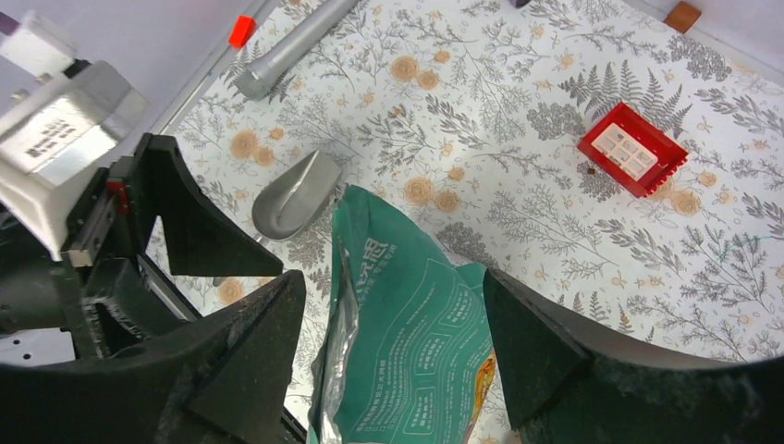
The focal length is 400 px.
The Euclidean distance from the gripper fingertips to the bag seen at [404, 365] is 5 in.
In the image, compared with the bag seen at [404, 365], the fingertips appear higher.
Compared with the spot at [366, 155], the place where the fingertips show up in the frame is lower.
